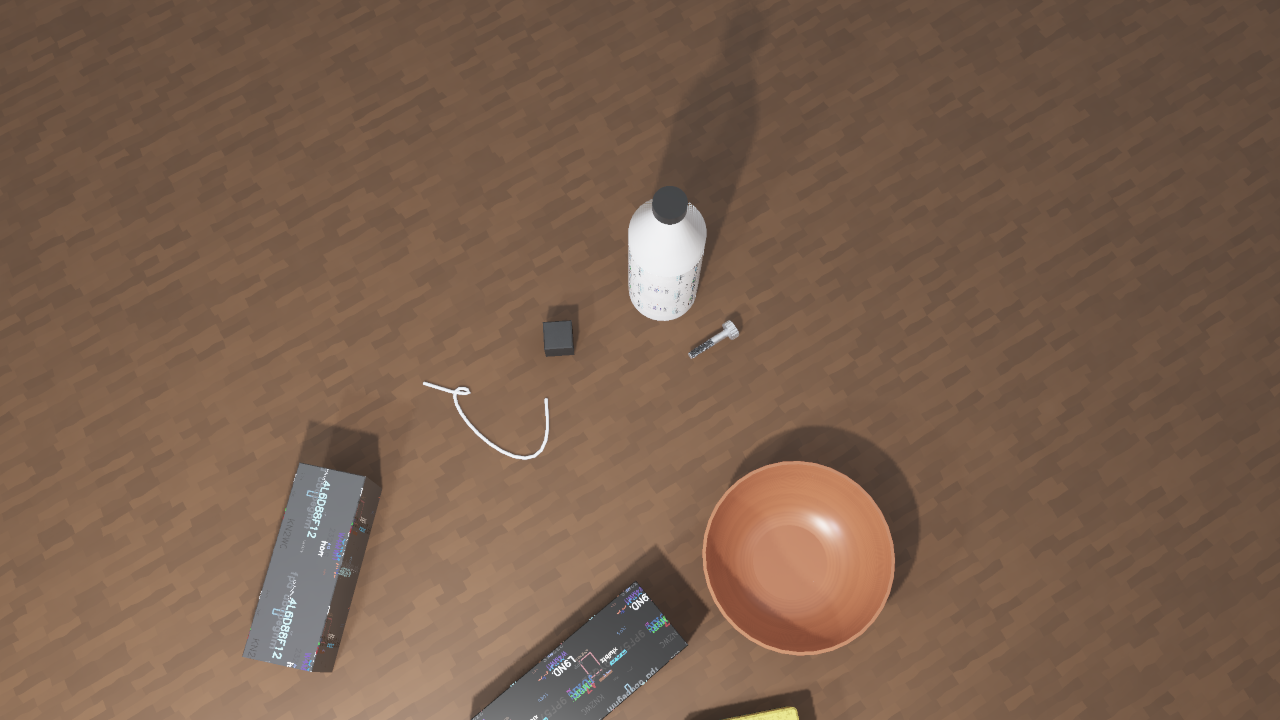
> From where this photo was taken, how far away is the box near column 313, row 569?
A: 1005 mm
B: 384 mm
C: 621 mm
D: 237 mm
A
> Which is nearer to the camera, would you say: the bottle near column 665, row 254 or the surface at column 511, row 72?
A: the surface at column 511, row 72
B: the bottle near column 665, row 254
B
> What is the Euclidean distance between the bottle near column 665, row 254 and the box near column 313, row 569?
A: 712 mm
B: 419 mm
B
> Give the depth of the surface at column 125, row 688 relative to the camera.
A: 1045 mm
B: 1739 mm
A
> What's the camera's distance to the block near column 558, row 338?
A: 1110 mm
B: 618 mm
A
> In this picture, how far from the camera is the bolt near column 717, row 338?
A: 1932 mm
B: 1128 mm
B
